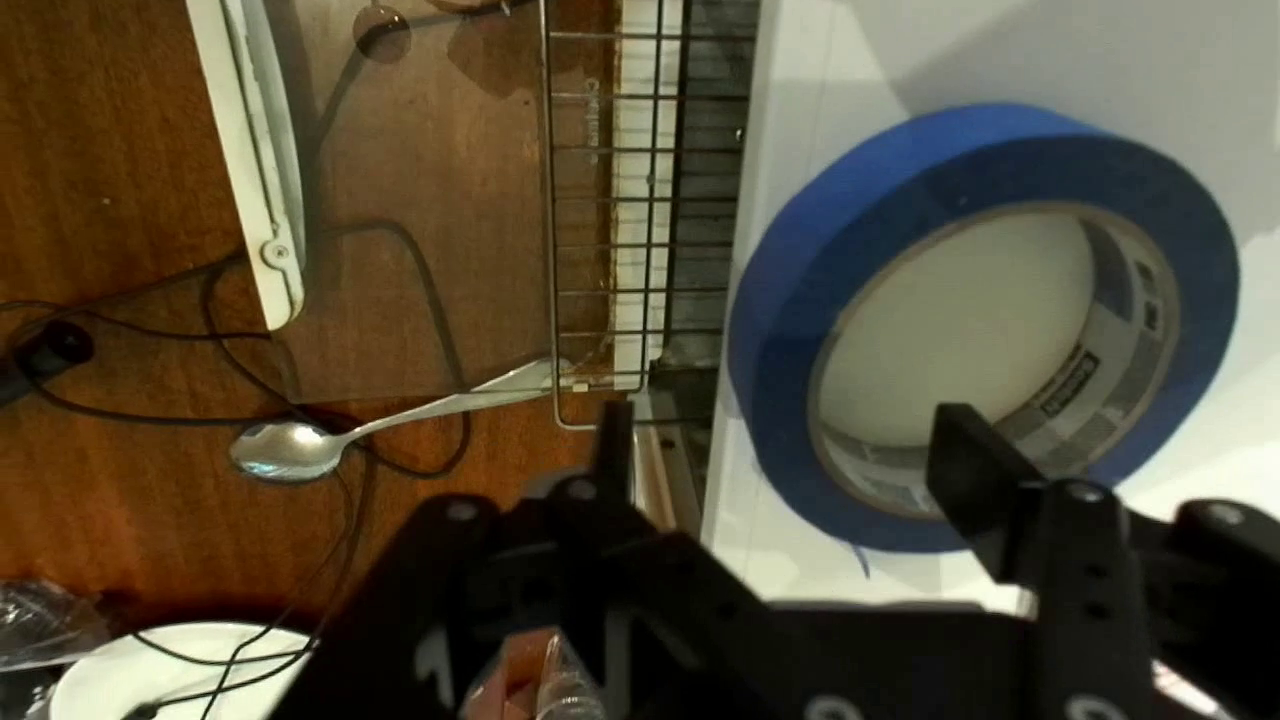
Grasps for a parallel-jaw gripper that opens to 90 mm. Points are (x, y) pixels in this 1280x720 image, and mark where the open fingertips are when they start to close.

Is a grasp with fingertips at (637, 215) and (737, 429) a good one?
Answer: No

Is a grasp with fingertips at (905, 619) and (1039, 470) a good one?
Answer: No

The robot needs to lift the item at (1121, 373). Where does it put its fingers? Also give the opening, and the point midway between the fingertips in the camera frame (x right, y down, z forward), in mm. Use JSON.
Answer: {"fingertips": [[948, 342], [1164, 126]], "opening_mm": 75, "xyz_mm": [111, -34, 200]}

